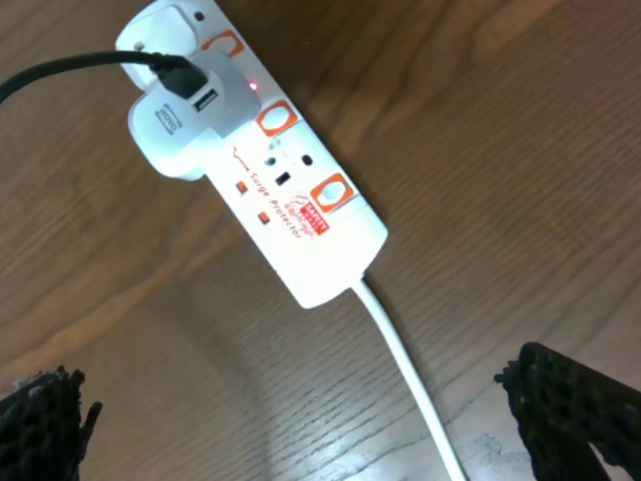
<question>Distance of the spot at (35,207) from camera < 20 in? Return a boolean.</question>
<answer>True</answer>
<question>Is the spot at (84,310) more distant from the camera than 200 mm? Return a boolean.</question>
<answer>True</answer>
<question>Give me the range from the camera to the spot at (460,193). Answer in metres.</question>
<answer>Around 0.264 m</answer>
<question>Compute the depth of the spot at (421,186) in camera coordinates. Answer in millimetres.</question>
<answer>Around 266 mm</answer>
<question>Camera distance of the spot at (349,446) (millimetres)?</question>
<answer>Around 274 mm</answer>
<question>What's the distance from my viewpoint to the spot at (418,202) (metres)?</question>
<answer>Around 0.266 m</answer>
